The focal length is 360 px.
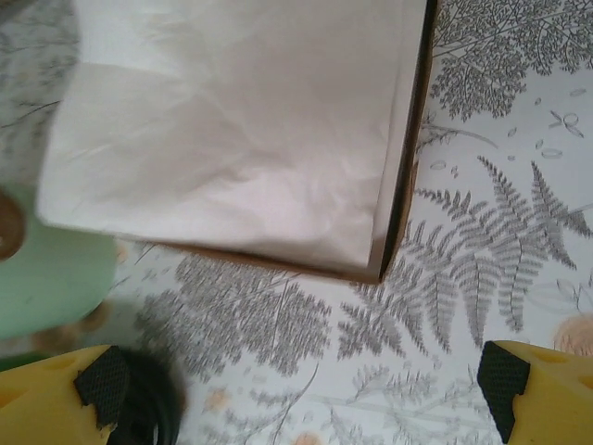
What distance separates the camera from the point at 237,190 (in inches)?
7.88

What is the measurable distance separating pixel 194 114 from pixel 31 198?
0.115 metres

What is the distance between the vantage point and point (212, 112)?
0.211 meters

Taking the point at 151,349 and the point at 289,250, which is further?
the point at 151,349

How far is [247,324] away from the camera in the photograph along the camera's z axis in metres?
0.242

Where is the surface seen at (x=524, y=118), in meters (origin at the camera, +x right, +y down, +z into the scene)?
(0.129, -0.060, 0.205)

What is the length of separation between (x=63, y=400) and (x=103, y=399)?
1.4cm

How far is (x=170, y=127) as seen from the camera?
8.50 inches

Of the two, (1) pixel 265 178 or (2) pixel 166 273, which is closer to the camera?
(1) pixel 265 178

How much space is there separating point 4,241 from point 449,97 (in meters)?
0.266

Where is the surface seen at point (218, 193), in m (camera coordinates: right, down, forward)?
(-0.045, -0.016, 0.203)

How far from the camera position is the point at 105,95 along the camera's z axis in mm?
226

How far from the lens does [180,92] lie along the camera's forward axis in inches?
8.63

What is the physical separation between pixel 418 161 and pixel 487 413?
0.149 m

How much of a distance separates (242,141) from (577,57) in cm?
19.3

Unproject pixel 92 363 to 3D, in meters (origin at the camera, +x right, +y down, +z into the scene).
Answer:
(-0.045, 0.031, 0.078)

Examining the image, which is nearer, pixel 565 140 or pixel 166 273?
pixel 565 140

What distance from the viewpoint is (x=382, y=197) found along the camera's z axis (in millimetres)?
184

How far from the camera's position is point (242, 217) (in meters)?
0.198

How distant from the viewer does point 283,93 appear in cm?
20.0

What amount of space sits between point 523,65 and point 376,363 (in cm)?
19.5
